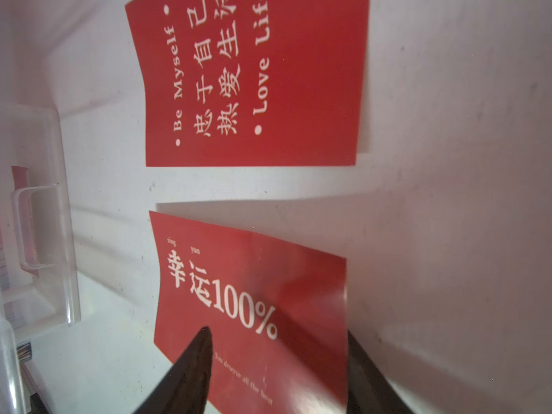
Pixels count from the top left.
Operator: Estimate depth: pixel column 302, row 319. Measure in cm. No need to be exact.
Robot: ~9 centimetres
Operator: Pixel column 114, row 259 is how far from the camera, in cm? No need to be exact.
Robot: ~21 centimetres
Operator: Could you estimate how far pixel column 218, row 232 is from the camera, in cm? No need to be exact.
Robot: ~13 centimetres
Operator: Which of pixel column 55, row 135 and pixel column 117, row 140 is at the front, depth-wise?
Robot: Pixel column 117, row 140
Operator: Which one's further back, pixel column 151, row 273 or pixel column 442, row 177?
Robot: Pixel column 151, row 273
